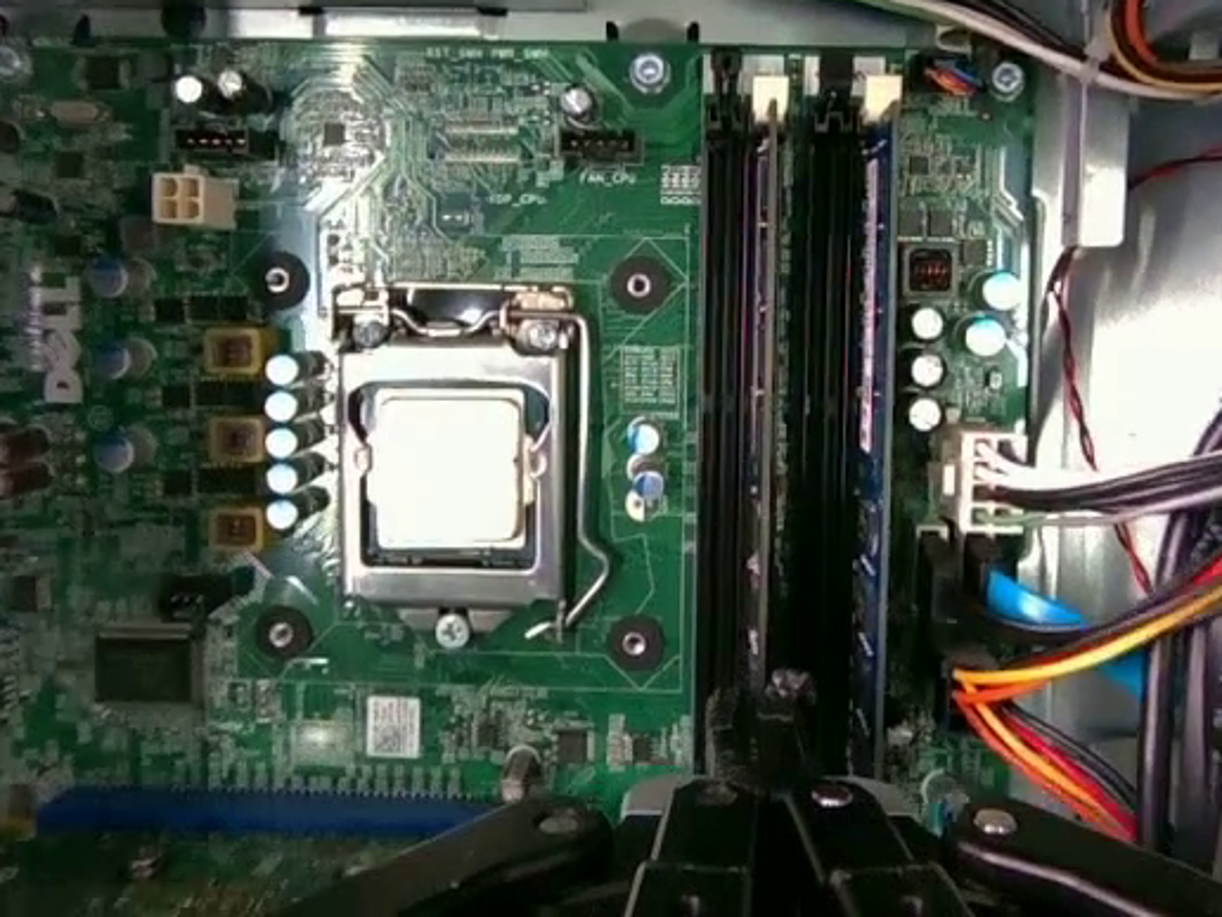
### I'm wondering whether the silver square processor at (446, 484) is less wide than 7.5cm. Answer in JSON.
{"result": true}

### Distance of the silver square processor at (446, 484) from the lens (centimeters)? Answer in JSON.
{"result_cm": 19.1}

